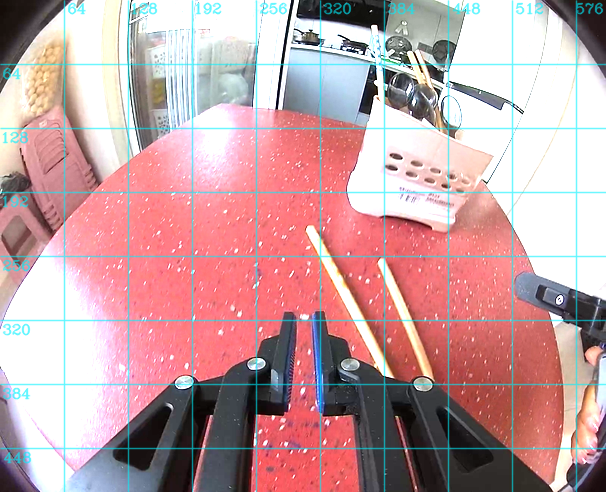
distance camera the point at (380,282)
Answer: The point at (380,282) sits about 21.4 centimetres away.
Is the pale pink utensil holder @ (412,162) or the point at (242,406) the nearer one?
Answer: The point at (242,406) sits closer.
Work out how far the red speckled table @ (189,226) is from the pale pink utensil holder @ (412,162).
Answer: About 24.4 centimetres apart.
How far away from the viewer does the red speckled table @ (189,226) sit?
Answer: It's roughly 22.4 centimetres from the lens.
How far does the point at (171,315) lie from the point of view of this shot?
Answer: Its depth is about 16.3 centimetres.
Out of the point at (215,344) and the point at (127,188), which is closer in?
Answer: The point at (215,344) is the nearer one.
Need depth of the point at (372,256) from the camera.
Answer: Its depth is about 23.3 centimetres.
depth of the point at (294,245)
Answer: Somewhere near 22.8 centimetres.
